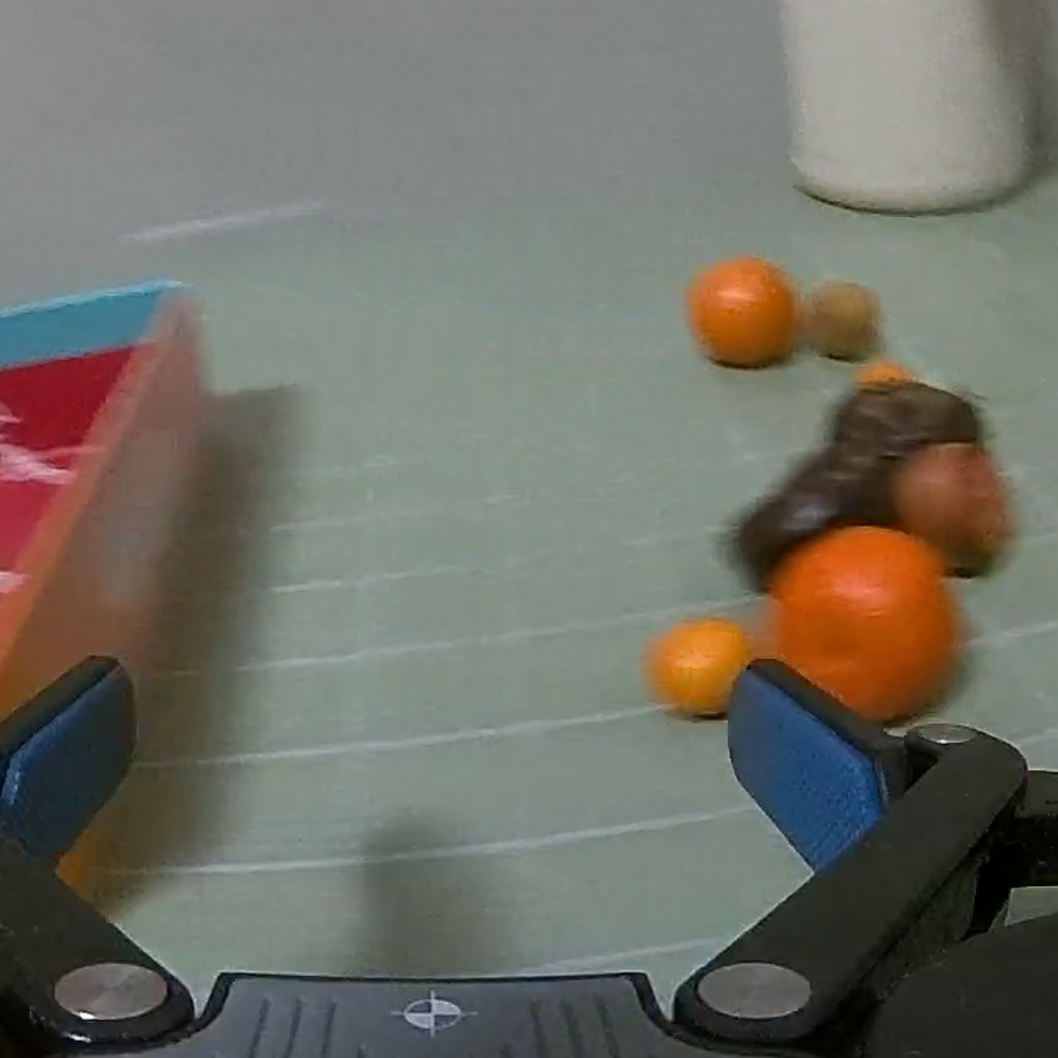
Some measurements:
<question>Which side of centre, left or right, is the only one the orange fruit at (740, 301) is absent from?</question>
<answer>left</answer>
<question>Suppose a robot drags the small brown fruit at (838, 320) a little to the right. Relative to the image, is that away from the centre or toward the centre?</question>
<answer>away from the centre</answer>
